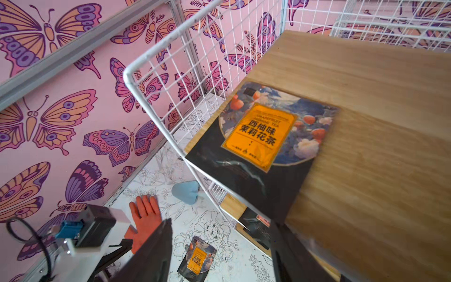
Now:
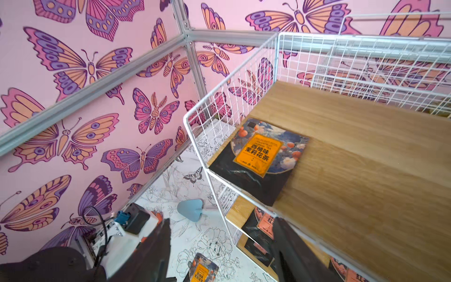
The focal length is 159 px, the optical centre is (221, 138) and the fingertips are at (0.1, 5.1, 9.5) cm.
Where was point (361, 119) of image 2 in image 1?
[414, 77]
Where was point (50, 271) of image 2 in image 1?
out of view
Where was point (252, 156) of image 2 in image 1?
[250, 138]
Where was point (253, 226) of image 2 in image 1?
[252, 217]
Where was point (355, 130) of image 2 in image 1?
[407, 92]
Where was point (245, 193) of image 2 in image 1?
[239, 197]
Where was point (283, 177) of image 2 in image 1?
[300, 171]
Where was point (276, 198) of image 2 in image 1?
[290, 208]
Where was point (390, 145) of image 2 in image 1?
out of view
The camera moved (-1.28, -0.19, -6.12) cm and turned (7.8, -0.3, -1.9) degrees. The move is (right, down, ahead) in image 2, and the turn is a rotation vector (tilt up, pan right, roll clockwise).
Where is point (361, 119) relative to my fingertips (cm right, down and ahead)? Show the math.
Same point in image 1: (414, 77)
Lens distortion: small
Without the rotation = (414, 77) rotated by (-7.8, 0.3, 1.9) degrees = (410, 107)
Disparity in x = 410 - 361 = 49 px
Pixels from centre = 410 - 221 = 189 px
Depth = (focal length · move right - pixels from centre · move ahead) / disparity = (159 · (-1.28) - 189 · (-6.12)) / 49 = (-203.52 - (-1156.68)) / 49 = 953.16 / 49 = 19.5 cm
Right of the camera ≈ 17.2 cm
Down from the camera ≈ -2.1 cm
Offset = (right, down, depth) - fingertips = (17.2, -2.1, 19.5) - (0.1, 5.1, 9.5) = (17.1, -7.2, 10.0) cm
Between the fingers? no
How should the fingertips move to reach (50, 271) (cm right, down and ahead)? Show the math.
Same point in image 1: out of view, so can't triangulate
Estimated depth ≈ 13.5 cm
Right of the camera ≈ -14.6 cm
Down from the camera ≈ 10.6 cm
Offset = (right, down, depth) - fingertips = (-14.6, 10.6, 13.5) - (0.1, 5.1, 9.5) = (-14.7, 5.5, 4.0) cm
Between the fingers? no
